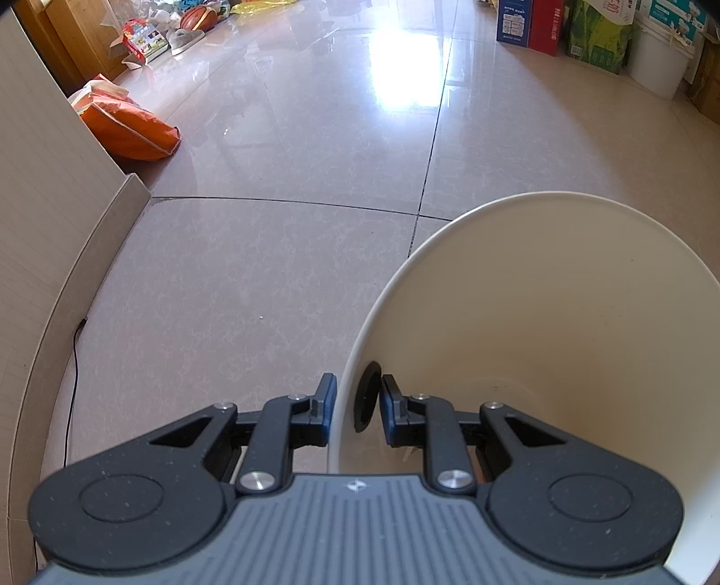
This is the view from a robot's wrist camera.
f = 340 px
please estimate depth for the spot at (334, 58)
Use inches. Maybe 30.6 in.
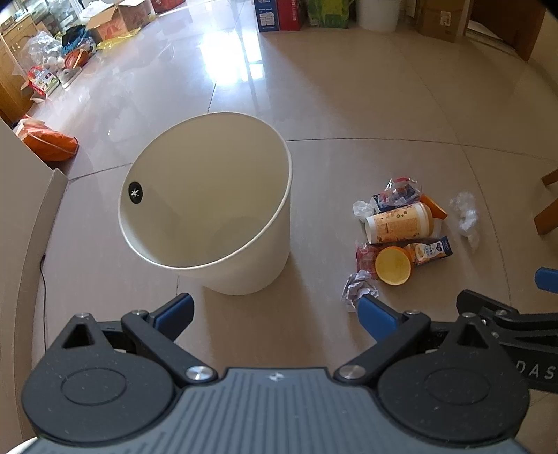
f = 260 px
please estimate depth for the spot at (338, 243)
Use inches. Maybe 20.9 in.
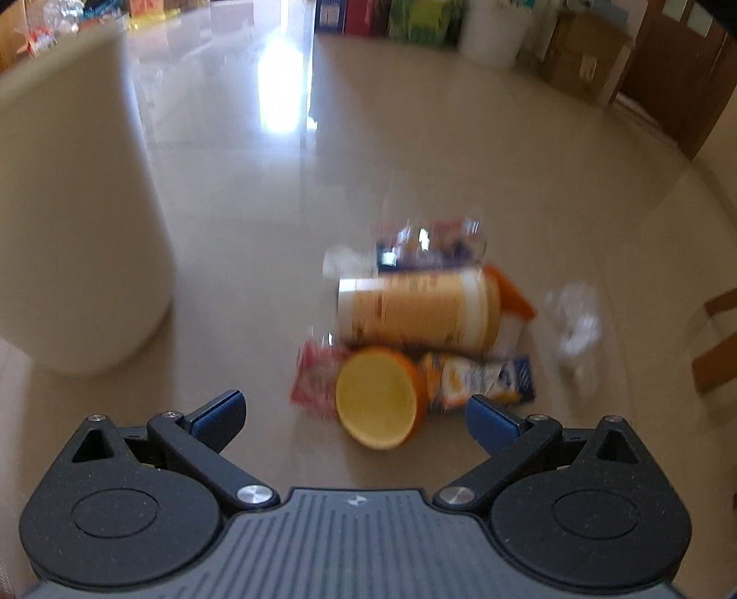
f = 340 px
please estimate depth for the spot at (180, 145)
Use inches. Maybe 18.2 in.
